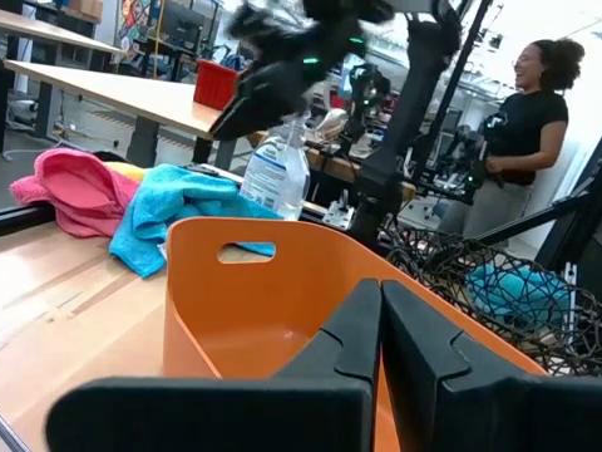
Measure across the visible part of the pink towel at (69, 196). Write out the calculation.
True span ~ 8.5 cm
Endpoints: (57, 218), (93, 157)
Apparent span = sqrt((93 - 57)**2 + (218 - 157)**2) = 71 px
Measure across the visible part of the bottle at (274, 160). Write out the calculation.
True span ~ 9.8 cm
Endpoints: (254, 153), (308, 173)
Apparent span = sqrt((308 - 254)**2 + (173 - 153)**2) = 58 px
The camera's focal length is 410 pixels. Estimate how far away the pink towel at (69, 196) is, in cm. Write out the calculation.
Depth = focal length * true span / apparent span = 410 * 8.5 / 71 = 49.1 cm
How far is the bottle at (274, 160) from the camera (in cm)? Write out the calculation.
Depth = focal length * true span / apparent span = 410 * 9.8 / 58 = 69.3 cm
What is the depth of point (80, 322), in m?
0.35
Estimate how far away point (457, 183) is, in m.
2.02
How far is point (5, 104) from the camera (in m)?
2.88
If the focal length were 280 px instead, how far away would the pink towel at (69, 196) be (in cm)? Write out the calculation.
Depth = focal length * true span / apparent span = 280 * 8.5 / 71 = 33.5 cm
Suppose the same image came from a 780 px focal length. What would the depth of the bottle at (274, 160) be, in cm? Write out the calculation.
Depth = focal length * true span / apparent span = 780 * 9.8 / 58 = 131.8 cm
